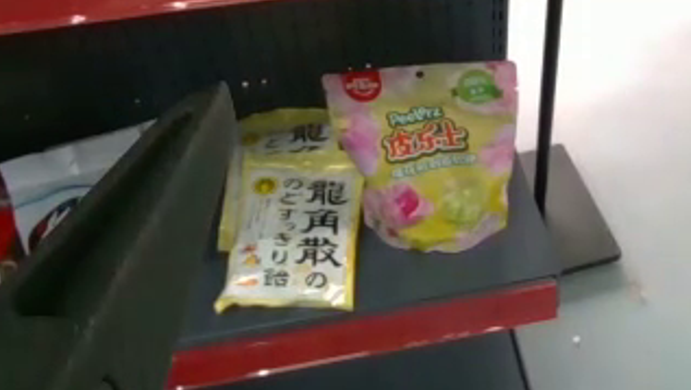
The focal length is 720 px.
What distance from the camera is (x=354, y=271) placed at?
74.0 cm

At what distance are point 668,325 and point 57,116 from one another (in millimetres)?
1026

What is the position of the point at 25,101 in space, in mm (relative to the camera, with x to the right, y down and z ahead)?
(-357, -108, 871)

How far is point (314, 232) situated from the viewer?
76.0 cm

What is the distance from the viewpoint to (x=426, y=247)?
74.9 centimetres

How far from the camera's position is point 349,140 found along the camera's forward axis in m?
0.682

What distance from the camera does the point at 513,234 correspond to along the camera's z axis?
0.752 m

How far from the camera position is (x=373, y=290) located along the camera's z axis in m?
0.732

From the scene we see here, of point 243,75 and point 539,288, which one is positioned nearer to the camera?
point 539,288

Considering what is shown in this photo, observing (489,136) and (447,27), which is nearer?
(489,136)

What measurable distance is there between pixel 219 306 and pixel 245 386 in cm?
45.4

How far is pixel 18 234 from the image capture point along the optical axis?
2.590ft

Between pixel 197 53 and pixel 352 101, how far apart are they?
26.1 cm

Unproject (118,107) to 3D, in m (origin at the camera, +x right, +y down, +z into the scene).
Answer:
(-0.261, -0.104, 0.888)

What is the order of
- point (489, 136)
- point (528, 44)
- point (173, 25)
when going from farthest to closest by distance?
point (528, 44) > point (173, 25) > point (489, 136)

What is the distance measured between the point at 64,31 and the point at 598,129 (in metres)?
1.156

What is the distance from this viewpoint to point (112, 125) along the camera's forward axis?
35.66 inches

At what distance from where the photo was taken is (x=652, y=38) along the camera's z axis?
5.697 feet

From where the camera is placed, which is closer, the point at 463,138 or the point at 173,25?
the point at 463,138

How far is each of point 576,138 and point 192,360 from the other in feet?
3.587

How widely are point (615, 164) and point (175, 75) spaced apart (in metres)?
1.008

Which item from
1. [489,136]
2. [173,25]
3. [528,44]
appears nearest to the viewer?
[489,136]

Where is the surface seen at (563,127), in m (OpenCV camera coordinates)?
(0.497, -0.151, 1.581)
